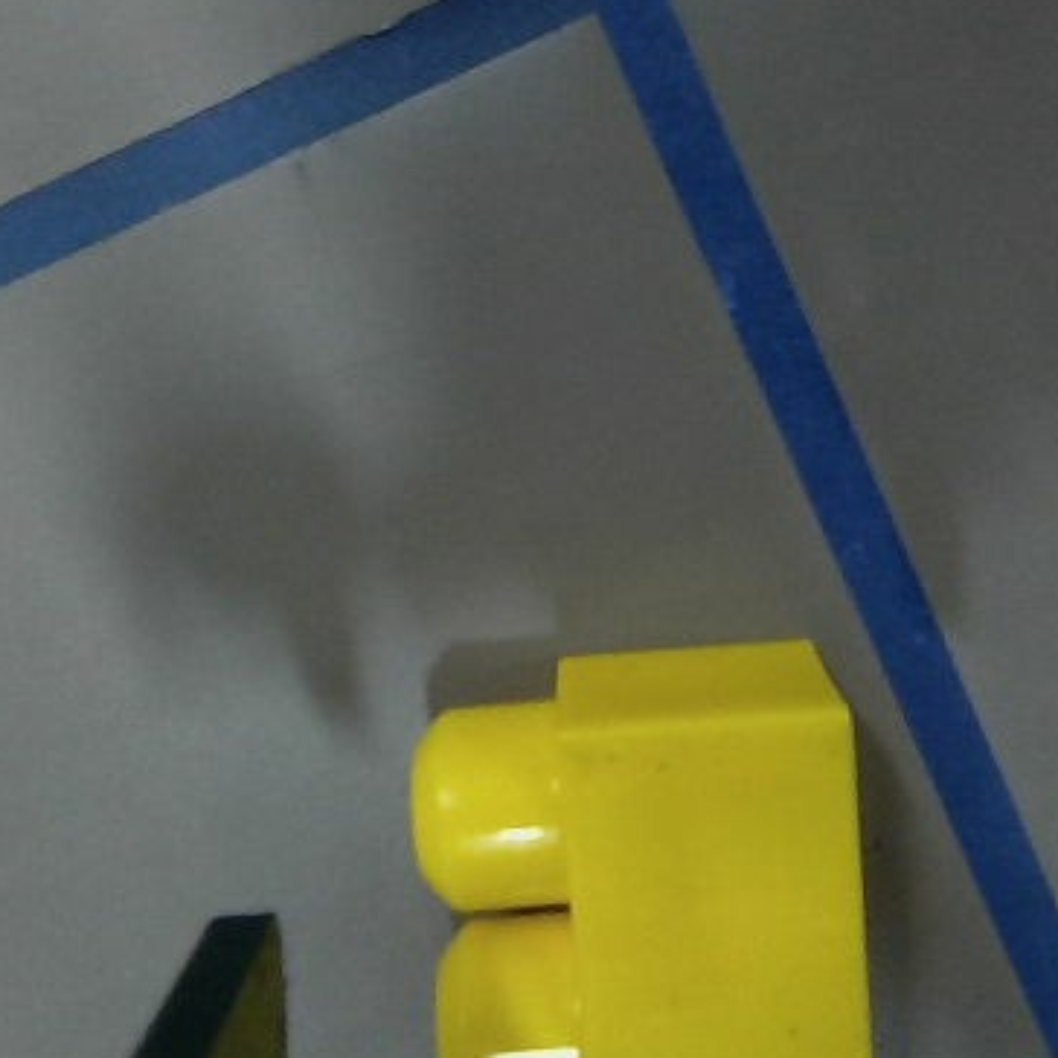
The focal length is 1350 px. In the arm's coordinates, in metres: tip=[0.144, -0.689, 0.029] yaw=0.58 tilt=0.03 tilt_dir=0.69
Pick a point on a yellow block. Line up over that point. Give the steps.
Yellow block: pixel (678, 885)
Where the gripper would land: (694, 902)
Gap right in the picture ≈ -0.002 m
Gap up in the picture ≈ 0.002 m
Picture right, in the arm's axes = (cos(yaw), sin(yaw)) = (cos(0.58), sin(0.58)) = (0.836, 0.548)
Picture up, in the arm's axes = (-sin(yaw), cos(yaw)) = (-0.548, 0.836)
Move = gap right × picture right + gap up × picture up = -0.002 × (0.836, 0.548) + 0.002 × (-0.548, 0.836) = (-0.003, 0.001) m
New position = tip + move = (0.144, -0.689) + (-0.003, 0.001) = (0.141, -0.688) m
Distance to move = √((-0.003)² + 0.001²) = 0.003 m
Lined up already (within 0.02 m)? 0.003 < 0.02, so yes
